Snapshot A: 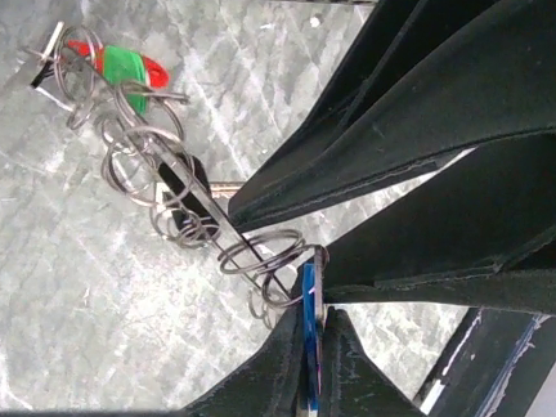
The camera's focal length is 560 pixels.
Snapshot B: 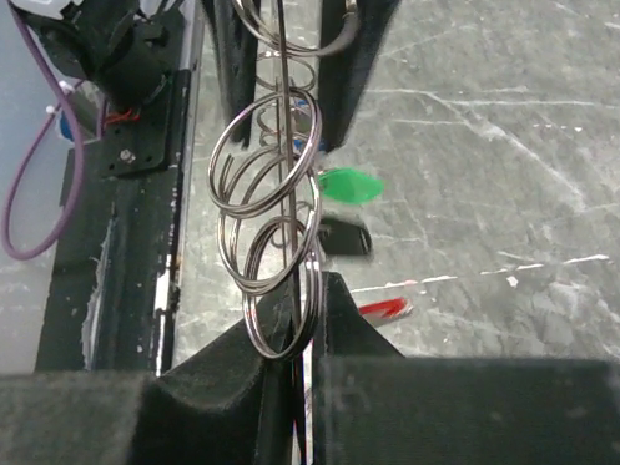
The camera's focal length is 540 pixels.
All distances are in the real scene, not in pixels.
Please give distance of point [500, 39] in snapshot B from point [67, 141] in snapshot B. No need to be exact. 427 millimeters
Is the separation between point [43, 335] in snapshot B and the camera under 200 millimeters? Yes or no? no
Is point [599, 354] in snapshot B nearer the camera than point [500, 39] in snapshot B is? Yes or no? yes
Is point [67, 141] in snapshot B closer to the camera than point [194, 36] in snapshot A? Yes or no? no
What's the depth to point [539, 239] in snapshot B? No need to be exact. 366 millimeters
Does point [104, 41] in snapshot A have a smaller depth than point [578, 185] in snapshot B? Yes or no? yes
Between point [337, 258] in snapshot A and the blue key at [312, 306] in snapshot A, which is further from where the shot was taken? point [337, 258] in snapshot A
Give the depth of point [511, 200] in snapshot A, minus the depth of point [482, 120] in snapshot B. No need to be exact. -304 millimeters
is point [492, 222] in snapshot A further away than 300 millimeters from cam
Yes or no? no
